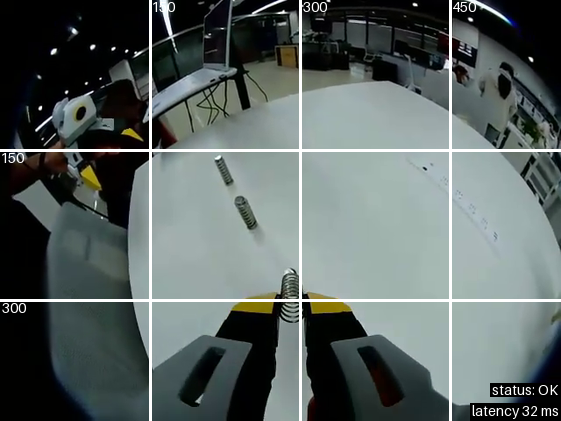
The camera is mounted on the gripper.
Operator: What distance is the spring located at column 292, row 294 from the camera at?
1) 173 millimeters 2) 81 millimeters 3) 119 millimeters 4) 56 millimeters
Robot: 3) 119 millimeters
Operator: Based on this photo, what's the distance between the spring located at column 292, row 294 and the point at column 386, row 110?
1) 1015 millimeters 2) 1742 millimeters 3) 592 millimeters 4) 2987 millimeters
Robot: 3) 592 millimeters
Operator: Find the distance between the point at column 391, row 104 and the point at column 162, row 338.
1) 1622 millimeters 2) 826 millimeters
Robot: 2) 826 millimeters
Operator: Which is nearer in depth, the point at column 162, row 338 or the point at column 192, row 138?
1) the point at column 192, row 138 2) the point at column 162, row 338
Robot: 2) the point at column 162, row 338
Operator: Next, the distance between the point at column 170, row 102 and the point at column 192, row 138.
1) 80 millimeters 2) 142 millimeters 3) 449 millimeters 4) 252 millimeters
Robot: 2) 142 millimeters
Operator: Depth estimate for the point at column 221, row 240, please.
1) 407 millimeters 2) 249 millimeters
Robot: 2) 249 millimeters
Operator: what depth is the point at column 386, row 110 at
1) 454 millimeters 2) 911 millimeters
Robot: 1) 454 millimeters
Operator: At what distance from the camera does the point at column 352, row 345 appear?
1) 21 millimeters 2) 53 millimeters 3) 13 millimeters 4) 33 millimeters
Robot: 2) 53 millimeters
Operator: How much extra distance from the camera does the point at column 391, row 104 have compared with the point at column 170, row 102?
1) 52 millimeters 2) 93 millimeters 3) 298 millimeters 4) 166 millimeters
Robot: 4) 166 millimeters
